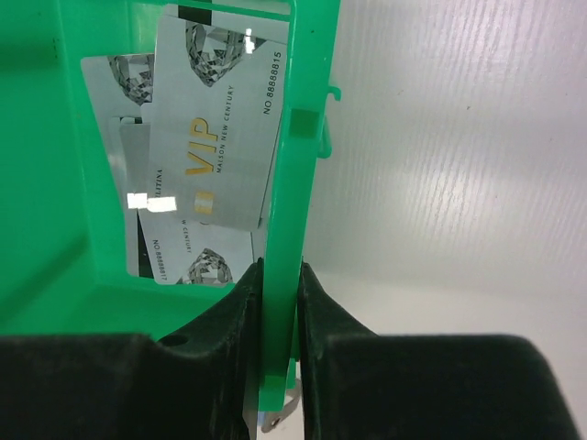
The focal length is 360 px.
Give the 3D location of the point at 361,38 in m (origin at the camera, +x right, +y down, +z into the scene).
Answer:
(0.031, -0.088, 0.171)

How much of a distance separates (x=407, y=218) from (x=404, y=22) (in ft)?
0.332

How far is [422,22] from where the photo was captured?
164mm

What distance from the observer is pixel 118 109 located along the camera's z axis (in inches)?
6.35

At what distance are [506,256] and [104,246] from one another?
0.225m

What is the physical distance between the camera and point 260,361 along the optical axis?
0.356ft

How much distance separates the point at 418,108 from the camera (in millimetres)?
180

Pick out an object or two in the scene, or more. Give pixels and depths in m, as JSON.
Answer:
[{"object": "credit cards", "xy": [215, 156], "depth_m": 0.164}]

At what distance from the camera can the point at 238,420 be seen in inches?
2.87

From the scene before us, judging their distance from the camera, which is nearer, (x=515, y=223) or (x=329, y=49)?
(x=329, y=49)

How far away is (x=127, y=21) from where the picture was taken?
0.153 metres

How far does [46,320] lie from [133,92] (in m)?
0.115

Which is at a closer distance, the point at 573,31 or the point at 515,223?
the point at 573,31

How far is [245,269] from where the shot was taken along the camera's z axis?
0.189 meters

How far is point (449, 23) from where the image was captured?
6.37 inches

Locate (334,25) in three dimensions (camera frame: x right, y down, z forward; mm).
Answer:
(9, -44, 80)

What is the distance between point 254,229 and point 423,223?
0.098 m

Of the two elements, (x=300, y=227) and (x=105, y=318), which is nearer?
(x=300, y=227)
